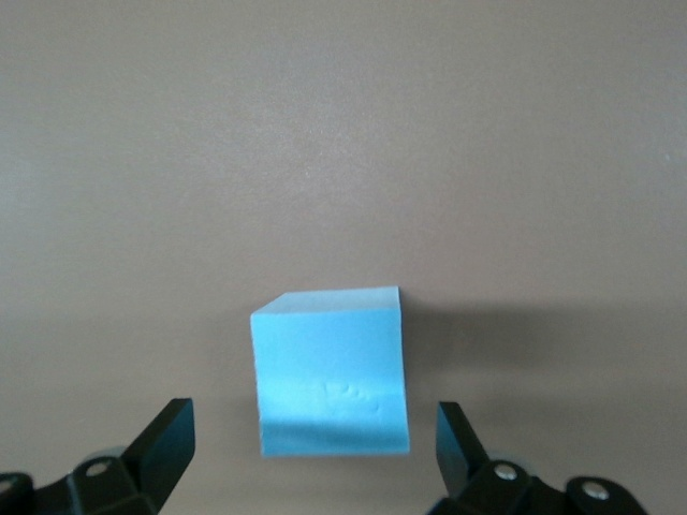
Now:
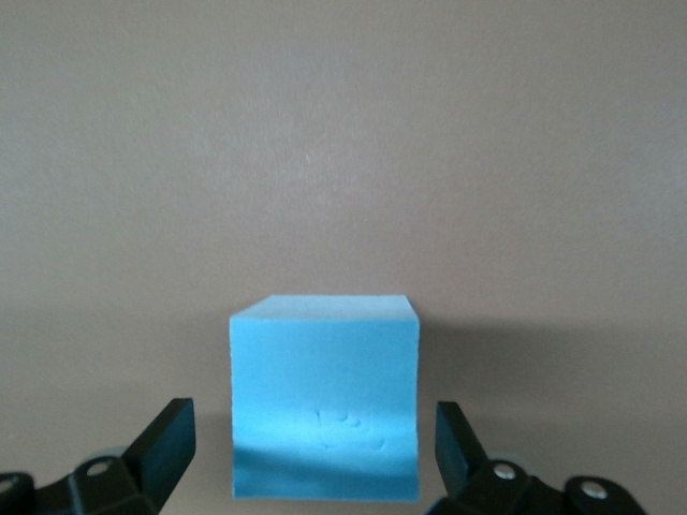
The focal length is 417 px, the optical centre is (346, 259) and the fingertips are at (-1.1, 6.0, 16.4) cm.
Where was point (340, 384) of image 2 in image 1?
[341, 363]
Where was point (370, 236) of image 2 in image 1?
[365, 237]
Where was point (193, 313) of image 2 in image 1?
[220, 312]
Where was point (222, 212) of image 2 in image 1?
[238, 226]
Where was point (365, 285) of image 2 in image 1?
[363, 280]
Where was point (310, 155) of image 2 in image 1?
[309, 171]
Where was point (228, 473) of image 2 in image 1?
[257, 437]
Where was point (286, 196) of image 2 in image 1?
[291, 208]
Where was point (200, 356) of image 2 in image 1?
[227, 348]
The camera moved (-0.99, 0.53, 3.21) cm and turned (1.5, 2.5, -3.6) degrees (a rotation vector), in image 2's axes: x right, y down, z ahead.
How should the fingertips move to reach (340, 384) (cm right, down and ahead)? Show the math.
Match in image 1: (341, 363)
Lens distortion: small
Corrected for the turn = (341, 363) rotated by (-1.5, -2.5, 3.6) degrees = (316, 374)
Parallax in x = 316 - 340 = -24 px
Pixels from centre = 316 - 346 = -30 px
Depth = (focal length * move right - pixels from centre * move ahead) / parallax = (417 * (-0.99) - (-30) * 3.21) / (-24) = (-412.83 - (-96.3)) / (-24) = -316.53 / (-24) = 13.2 cm
Right of the camera = (x - centre x) * depth / focal length = (340 - 346) * 13.2 / 417 = -0.2 cm
Down from the camera = (y - centre y) * depth / focal length = (384 - 259) * 13.2 / 417 = 4.0 cm
Offset = (right, down, depth) - fingertips = (-0.2, 4.0, 13.2) - (-1.1, 6.0, 16.4) = (0.9, -2.0, -3.2) cm
Would the fingertips close on that exact spot? no
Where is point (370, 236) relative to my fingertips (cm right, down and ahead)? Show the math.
Match in image 1: (365, 237)
Lens distortion: small
Corrected for the turn = (365, 237) rotated by (-1.5, -2.5, 3.6) degrees = (348, 249)
Parallax in x = 348 - 370 = -22 px
Pixels from centre = 348 - 346 = 2 px
Depth = (focal length * move right - pixels from centre * move ahead) / parallax = (417 * (-0.99) - 2 * 3.21) / (-22) = (-412.83 - 6.42) / (-22) = -419.25 / (-22) = 19.1 cm
Right of the camera = (x - centre x) * depth / focal length = (370 - 346) * 19.1 / 417 = 1.1 cm
Down from the camera = (y - centre y) * depth / focal length = (236 - 259) * 19.1 / 417 = -1.1 cm
Offset = (right, down, depth) - fingertips = (1.1, -1.1, 19.1) - (-1.1, 6.0, 16.4) = (2.2, -7.1, 2.7) cm
Would the fingertips close on that exact spot? no
